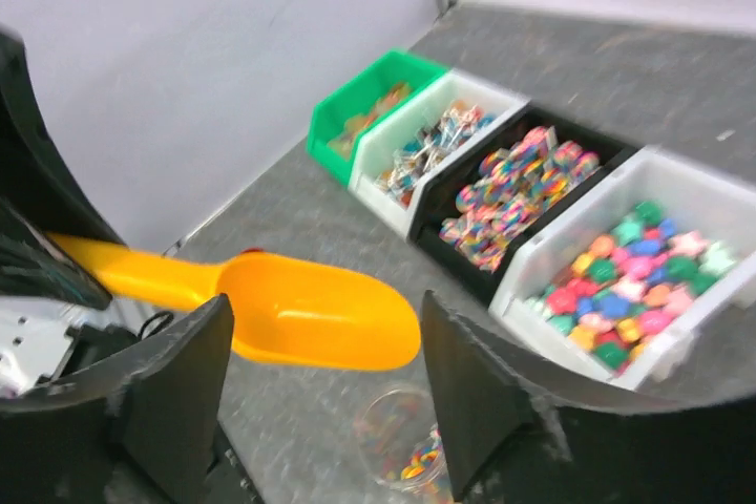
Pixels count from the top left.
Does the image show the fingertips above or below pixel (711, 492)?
above
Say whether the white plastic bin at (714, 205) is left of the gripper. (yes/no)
no
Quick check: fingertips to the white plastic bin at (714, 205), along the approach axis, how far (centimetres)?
16.3 centimetres
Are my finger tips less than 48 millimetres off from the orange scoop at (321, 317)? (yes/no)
no
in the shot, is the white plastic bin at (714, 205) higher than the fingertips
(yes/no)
yes
